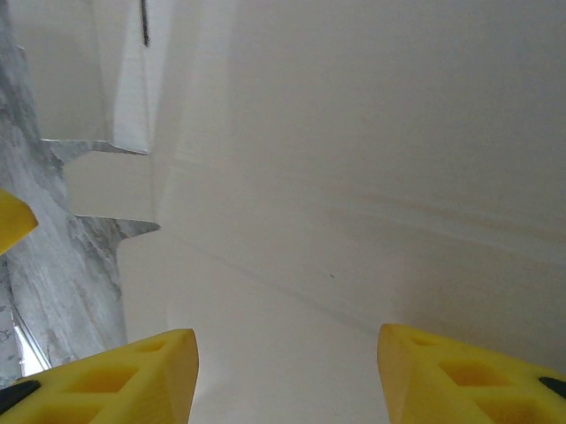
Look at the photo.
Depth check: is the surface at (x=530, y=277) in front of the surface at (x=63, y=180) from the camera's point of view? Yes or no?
Yes
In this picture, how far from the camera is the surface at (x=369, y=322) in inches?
4.4 inches
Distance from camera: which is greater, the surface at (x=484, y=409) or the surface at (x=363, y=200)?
The surface at (x=363, y=200)
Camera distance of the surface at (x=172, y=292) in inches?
7.7 inches
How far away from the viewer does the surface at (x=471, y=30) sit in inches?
3.0 inches
